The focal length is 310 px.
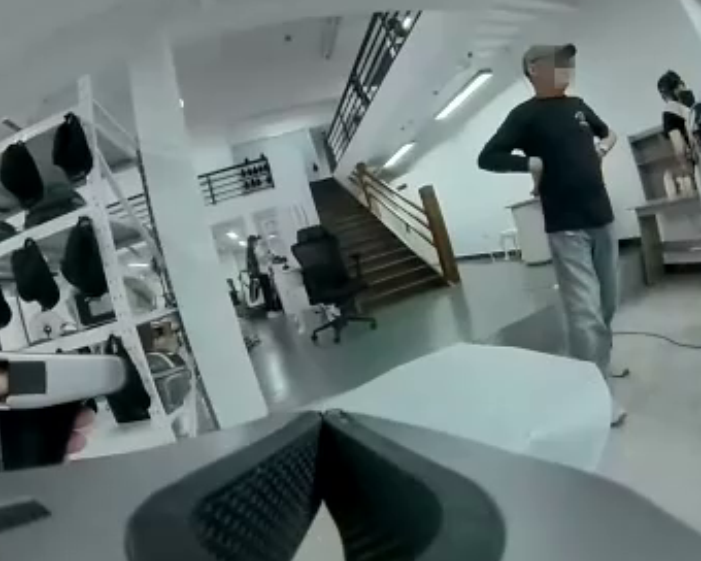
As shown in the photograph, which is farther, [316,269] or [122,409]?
[316,269]

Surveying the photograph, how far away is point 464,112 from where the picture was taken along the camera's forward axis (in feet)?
13.829

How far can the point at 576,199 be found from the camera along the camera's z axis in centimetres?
119.1

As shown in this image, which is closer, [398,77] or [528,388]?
[528,388]

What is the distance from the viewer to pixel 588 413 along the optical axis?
47.2 cm

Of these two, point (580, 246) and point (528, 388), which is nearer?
point (528, 388)

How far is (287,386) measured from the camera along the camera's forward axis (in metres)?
2.092

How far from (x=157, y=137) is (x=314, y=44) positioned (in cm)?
683.0

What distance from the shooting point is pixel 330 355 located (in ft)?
8.386

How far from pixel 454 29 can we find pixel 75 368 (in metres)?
3.557

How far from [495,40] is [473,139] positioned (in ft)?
5.078

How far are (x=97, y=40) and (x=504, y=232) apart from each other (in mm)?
4853

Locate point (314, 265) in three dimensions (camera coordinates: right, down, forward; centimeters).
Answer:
(-37.1, -15.9, 321.6)

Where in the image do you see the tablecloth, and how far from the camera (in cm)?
[524, 392], 58.7 cm

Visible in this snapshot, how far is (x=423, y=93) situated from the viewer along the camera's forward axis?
3843mm

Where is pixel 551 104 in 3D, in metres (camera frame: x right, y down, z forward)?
(0.924, -0.778, 1.179)

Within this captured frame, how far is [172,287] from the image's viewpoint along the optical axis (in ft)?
4.591

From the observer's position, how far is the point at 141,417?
1083 millimetres
